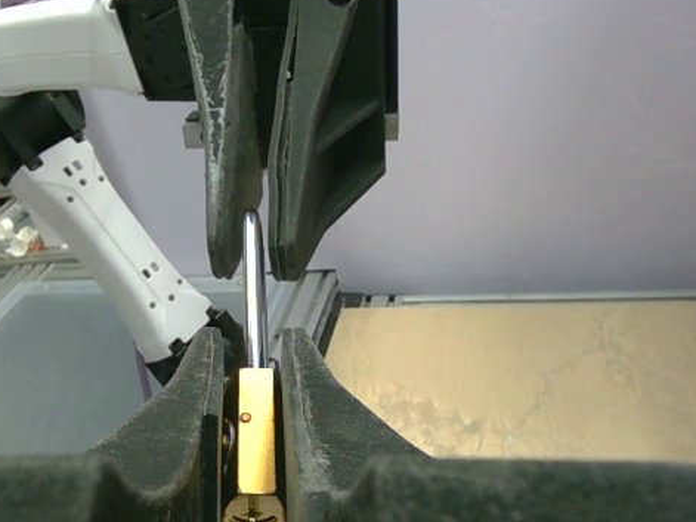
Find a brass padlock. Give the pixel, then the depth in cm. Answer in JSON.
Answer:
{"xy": [256, 428], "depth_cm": 11.9}

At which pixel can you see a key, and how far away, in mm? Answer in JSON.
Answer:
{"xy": [251, 519], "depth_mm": 115}

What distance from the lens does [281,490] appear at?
0.12m

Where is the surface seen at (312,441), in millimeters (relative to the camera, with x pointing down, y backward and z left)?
(23, -81, 5)

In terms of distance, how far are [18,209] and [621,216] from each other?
1220 mm

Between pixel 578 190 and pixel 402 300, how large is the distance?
237mm

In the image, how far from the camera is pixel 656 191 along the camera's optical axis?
0.71 m

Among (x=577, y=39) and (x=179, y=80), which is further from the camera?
(x=577, y=39)

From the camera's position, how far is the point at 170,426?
0.09 metres

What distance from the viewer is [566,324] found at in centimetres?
70.3

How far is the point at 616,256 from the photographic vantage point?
2.482 feet

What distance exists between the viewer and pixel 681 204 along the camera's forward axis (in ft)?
2.33

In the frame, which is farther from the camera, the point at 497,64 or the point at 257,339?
the point at 497,64

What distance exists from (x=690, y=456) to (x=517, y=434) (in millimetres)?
131

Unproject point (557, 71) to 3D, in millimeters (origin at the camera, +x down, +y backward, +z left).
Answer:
(-184, -657, -201)

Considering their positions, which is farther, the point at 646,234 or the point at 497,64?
the point at 646,234

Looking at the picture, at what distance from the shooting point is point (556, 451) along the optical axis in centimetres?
57.0

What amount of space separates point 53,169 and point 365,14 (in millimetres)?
372

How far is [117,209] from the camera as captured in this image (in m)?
0.52
